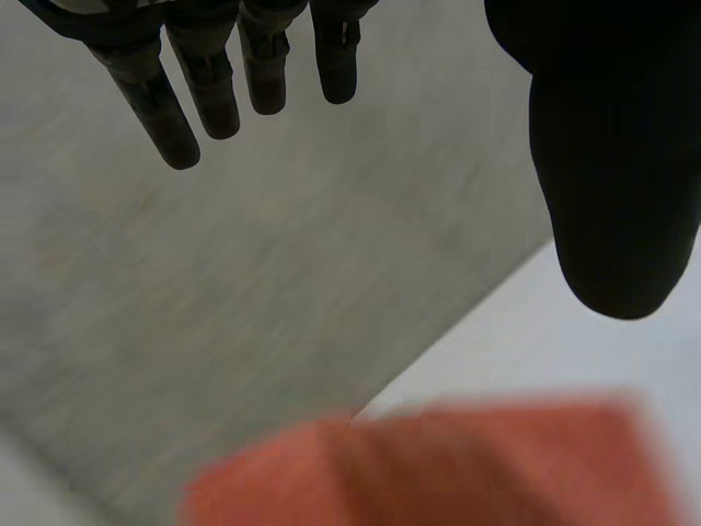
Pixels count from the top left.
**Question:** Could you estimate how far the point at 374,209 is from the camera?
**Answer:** ~59.8 centimetres

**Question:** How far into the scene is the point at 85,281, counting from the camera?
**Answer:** ~52.3 centimetres

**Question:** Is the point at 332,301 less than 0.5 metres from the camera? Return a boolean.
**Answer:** false

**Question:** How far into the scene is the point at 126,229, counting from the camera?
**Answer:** ~52.9 centimetres

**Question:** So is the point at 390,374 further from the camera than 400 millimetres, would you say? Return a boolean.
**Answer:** true

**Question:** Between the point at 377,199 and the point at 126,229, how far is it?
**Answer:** ~32.5 centimetres

